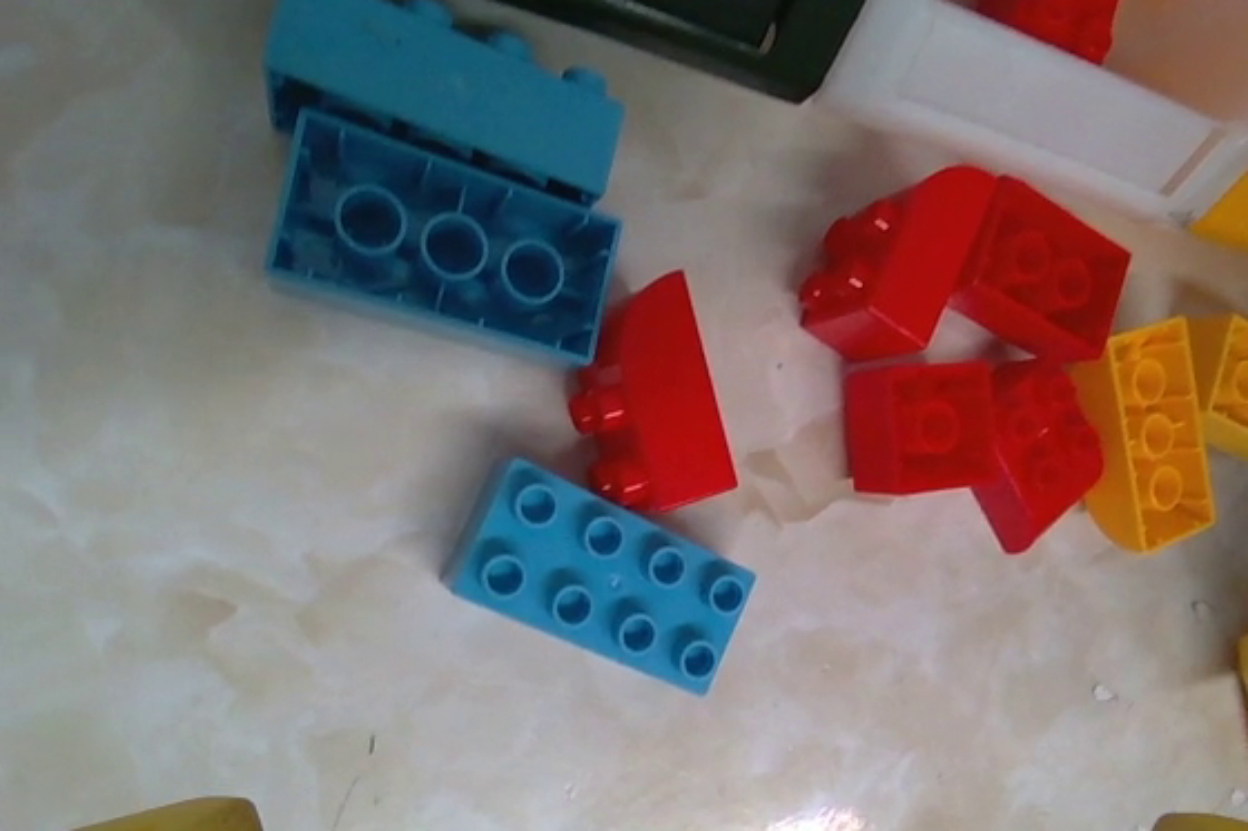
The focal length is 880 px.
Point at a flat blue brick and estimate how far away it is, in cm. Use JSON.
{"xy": [598, 573], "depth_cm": 19.2}
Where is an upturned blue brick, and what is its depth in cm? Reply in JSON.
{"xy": [442, 232], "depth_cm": 17.5}
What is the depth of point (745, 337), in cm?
22.3
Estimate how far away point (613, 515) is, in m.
0.190
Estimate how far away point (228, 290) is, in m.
0.177
